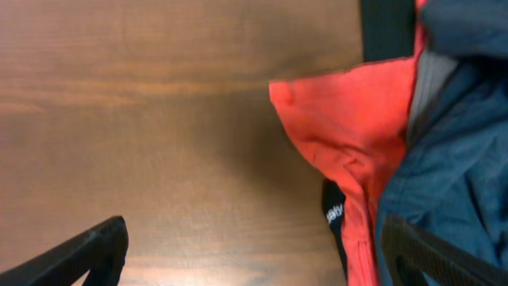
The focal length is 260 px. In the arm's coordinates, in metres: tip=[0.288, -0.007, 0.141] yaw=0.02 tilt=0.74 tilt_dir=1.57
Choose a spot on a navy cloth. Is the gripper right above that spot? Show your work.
Navy cloth: pixel (468, 185)
Going straight down, the gripper lands at: (249, 229)
Error right in the image ≈ 0.182 m
Error up in the image ≈ 0.036 m
Image right, in the arm's axes = (cos(yaw), sin(yaw)) = (cos(0.02), sin(0.02)) = (1.000, 0.020)
Image up, in the arm's axes = (-sin(yaw), cos(yaw)) = (-0.020, 1.000)
Move = error right · image right + error up · image up = 0.182 · (1.000, 0.020) + 0.036 · (-0.020, 1.000) = (0.181, 0.040) m
Goal = tip + move = (0.288, -0.007) + (0.181, 0.040) = (0.469, 0.033) m
Length of the move = √(0.181² + 0.040²) = 0.185 m
Lined up (within 0.02 m)? 0.185 ≥ 0.02, so no
